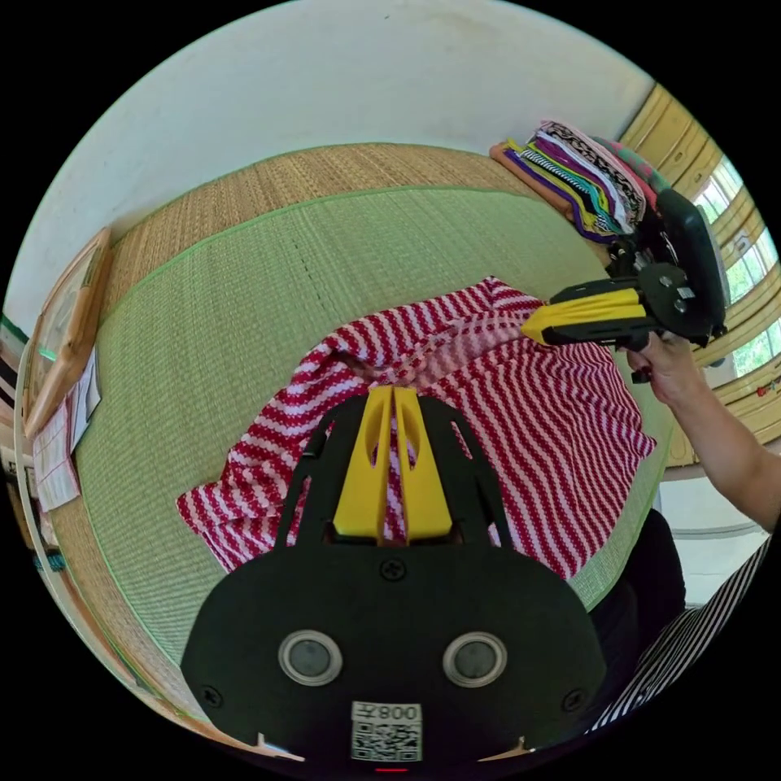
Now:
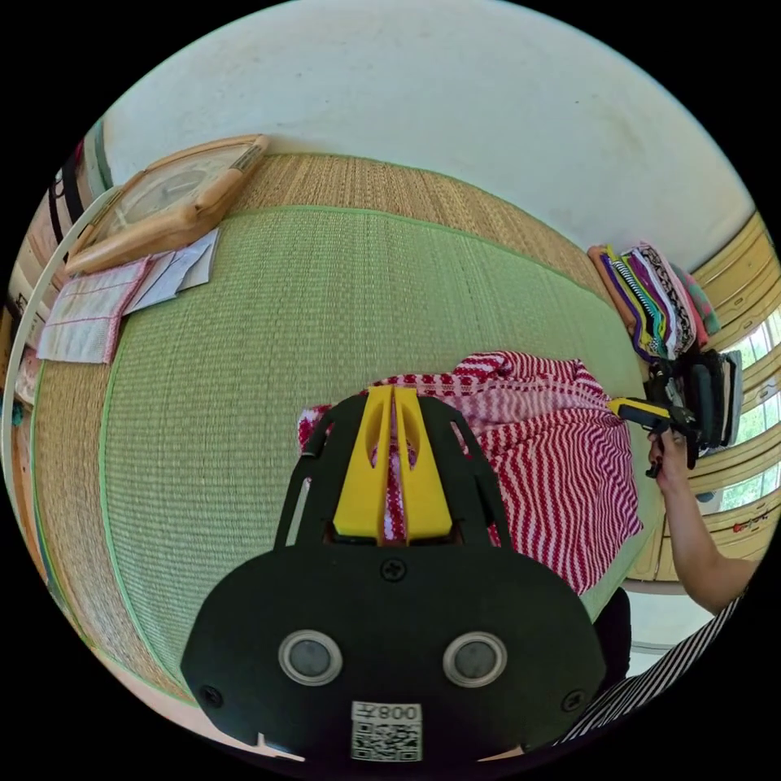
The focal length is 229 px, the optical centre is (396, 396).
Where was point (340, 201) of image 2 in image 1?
[171, 252]
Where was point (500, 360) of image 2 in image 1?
[326, 345]
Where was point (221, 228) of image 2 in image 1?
[97, 341]
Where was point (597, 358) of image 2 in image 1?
[531, 262]
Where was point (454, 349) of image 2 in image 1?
[293, 350]
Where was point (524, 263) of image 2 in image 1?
[389, 197]
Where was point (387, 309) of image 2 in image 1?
[215, 346]
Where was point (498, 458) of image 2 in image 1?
hidden
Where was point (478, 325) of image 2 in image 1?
[322, 303]
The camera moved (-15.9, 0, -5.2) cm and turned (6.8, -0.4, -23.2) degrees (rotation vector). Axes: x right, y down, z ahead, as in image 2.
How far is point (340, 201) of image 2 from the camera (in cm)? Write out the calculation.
Same point in image 1: (171, 252)
Lens distortion: too large to triangulate
Depth ≈ 31.4 cm
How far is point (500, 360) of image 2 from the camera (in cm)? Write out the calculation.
Same point in image 1: (326, 345)
Lens distortion: too large to triangulate
Depth ≈ 24.4 cm
